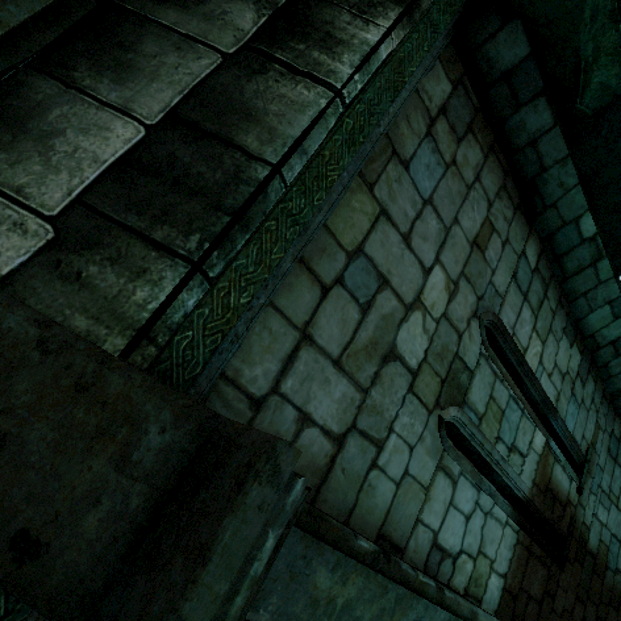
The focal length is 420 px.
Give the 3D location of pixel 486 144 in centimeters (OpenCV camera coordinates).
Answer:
(155, -145, 363)

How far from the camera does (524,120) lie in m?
3.64

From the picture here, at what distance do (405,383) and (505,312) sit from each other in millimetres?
1556

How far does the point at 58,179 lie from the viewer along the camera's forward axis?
1.84 meters

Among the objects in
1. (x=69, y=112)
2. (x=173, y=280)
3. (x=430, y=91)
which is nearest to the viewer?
(x=173, y=280)

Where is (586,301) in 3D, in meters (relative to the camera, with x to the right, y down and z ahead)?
(3.24, -0.10, 4.76)

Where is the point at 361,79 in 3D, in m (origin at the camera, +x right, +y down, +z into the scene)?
(0.29, -1.28, 2.36)

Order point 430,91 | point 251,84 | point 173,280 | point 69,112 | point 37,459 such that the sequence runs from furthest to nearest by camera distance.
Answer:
1. point 430,91
2. point 251,84
3. point 69,112
4. point 173,280
5. point 37,459

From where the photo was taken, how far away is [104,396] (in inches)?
58.1

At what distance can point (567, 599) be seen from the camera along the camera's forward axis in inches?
185

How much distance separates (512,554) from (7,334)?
4.39 metres

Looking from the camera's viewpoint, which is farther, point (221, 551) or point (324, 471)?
point (324, 471)

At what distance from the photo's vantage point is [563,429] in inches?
182

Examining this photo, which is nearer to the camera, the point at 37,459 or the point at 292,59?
the point at 37,459

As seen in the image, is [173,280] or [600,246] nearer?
[173,280]

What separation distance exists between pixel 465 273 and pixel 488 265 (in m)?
0.39

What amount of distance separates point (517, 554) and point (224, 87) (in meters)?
4.61

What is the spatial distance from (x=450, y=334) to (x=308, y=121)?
6.40 feet

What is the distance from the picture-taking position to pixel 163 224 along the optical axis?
1805mm

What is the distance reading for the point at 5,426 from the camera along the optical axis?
142cm

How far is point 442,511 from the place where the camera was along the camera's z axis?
316 cm

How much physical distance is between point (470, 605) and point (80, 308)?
8.48 feet

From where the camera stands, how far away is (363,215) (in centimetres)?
266
